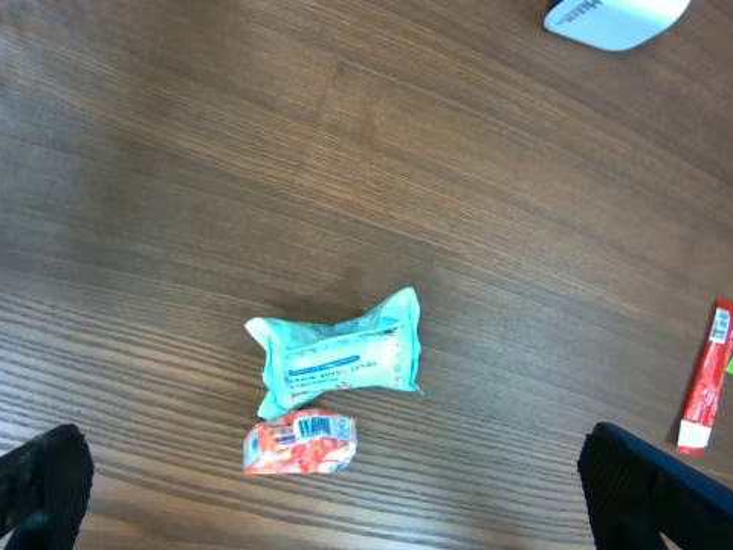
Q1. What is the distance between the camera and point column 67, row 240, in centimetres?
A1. 31.3

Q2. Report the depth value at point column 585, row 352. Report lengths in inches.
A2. 17.9

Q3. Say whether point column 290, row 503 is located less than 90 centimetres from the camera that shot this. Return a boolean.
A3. True

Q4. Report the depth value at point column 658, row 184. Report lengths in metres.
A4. 0.458

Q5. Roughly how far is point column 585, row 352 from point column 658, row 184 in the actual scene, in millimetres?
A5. 165

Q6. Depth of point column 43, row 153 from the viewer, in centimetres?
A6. 30.3

